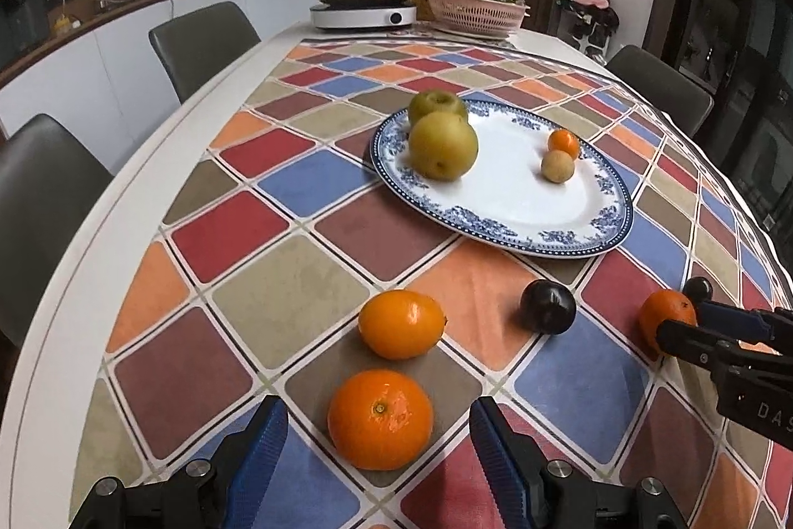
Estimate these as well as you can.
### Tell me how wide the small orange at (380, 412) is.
The real-world width of the small orange at (380, 412) is close to 0.039 metres.

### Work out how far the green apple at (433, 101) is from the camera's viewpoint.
The depth of the green apple at (433, 101) is 0.225 metres.

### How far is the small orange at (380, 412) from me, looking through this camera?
The camera's distance to the small orange at (380, 412) comes out to 0.115 metres.

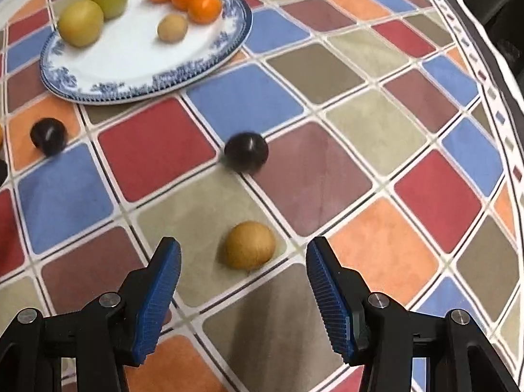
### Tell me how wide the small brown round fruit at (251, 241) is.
The real-world width of the small brown round fruit at (251, 241) is close to 0.027 metres.

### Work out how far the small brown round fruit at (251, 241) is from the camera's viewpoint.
The depth of the small brown round fruit at (251, 241) is 0.144 metres.

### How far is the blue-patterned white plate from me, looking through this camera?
The camera's distance to the blue-patterned white plate comes out to 0.237 metres.

